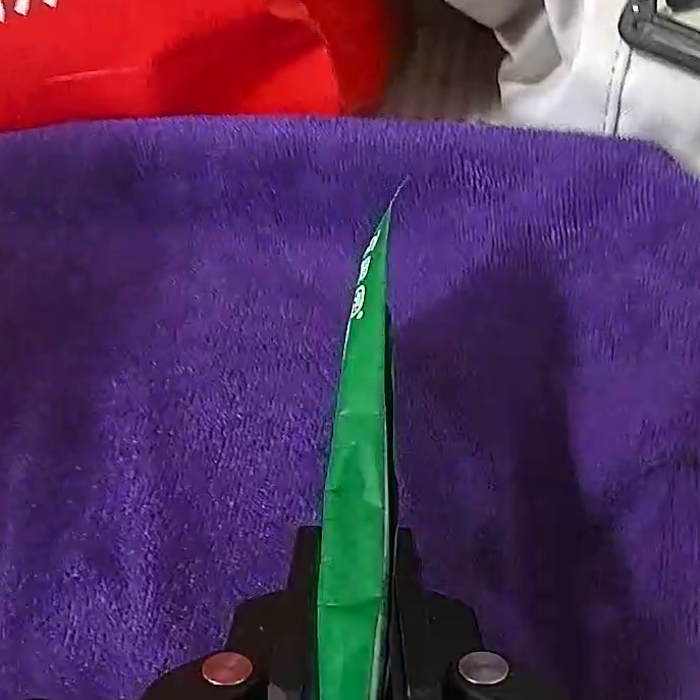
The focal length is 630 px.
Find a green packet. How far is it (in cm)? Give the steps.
Position in the image: (355, 545)
Edge pixels: (317, 597), (387, 599)
Size in the image = sqrt((387 - 317)^2 + (599 - 597)^2) = 70 px
Real size: about 1.0 cm
Distance from the camera = focal length * real size / size in the image = 630 * 1.0 / 70 = 9.0 cm
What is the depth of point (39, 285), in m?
0.18
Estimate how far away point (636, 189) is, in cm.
12.5
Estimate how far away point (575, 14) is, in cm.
12.3
